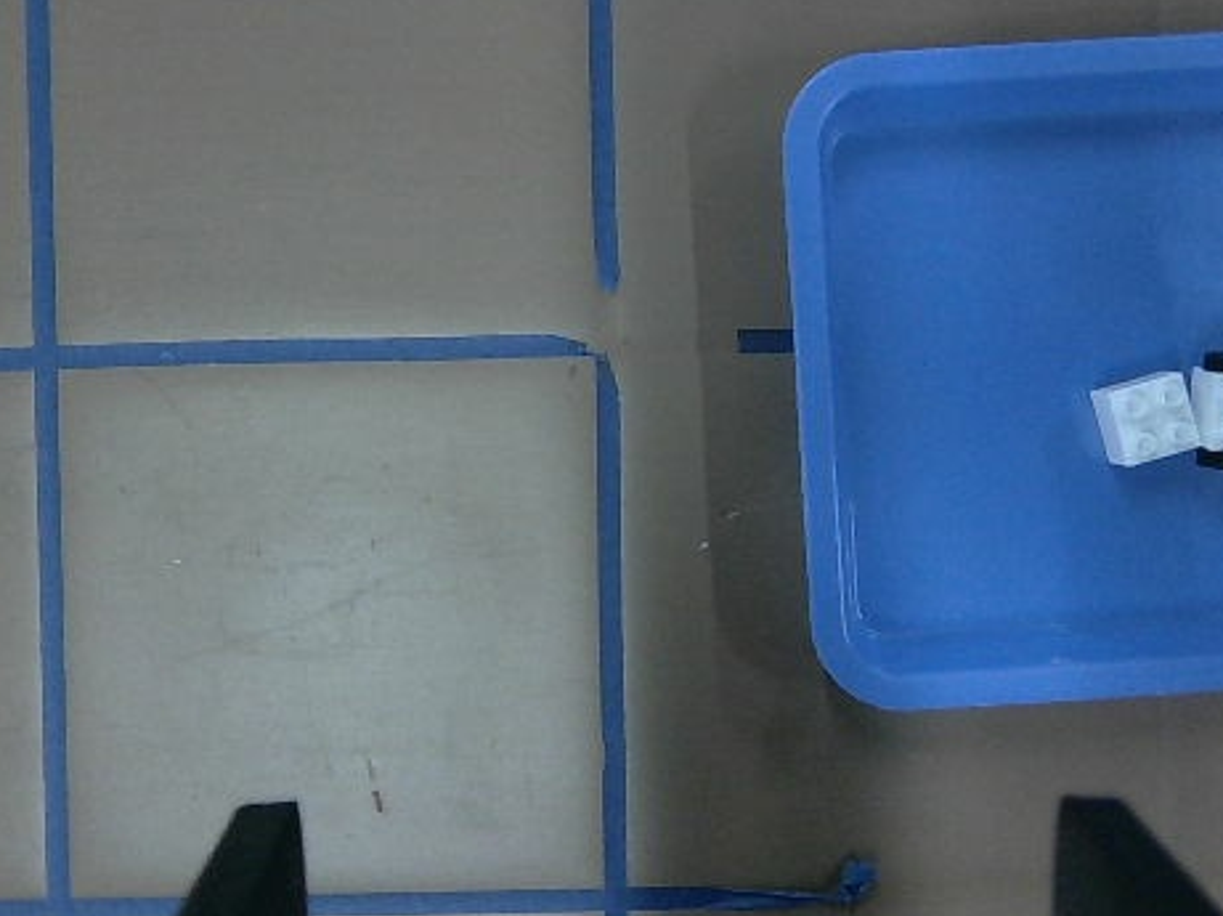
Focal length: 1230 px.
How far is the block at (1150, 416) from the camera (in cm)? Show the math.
Real span ≈ 3.6 cm
Edge pixels: (1103, 430), (1190, 406)
Span in pixels = √((1190 - 1103)² + (430 - 406)²) = 90 px
Depth = focal length × real span / span in pixels = 1230 × 3.6 / 90 = 49.2 cm
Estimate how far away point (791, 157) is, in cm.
49.6
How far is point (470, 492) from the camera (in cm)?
52.8
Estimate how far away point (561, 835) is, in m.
0.53
